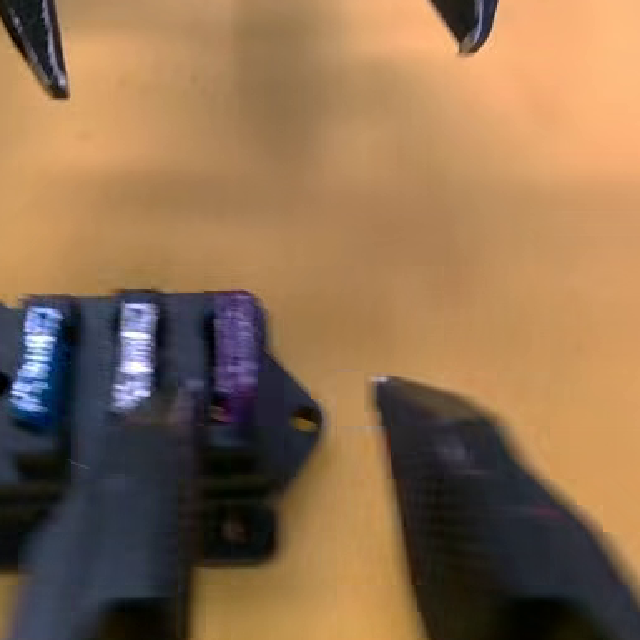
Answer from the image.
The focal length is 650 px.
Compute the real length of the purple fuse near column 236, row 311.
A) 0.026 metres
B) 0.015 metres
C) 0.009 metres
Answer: A
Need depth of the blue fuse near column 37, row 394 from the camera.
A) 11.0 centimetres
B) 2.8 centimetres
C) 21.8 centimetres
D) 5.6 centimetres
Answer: A
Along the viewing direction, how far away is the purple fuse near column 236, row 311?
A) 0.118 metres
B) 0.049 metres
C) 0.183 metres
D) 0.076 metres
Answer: A
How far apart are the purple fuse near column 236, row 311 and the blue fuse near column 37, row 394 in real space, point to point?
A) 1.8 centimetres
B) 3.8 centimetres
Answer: B
